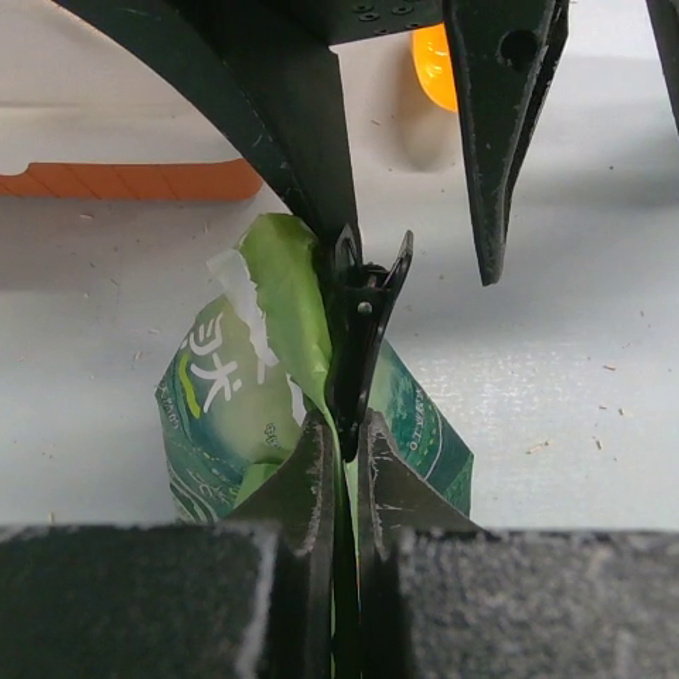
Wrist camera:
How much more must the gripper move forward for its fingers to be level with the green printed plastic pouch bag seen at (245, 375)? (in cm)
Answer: 3.3 cm
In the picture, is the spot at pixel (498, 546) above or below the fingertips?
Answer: below
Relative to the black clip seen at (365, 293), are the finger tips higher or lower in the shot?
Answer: lower
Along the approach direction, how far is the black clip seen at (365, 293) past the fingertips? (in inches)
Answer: 1.5 in
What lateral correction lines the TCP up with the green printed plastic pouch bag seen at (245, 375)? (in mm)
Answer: left by 37 mm
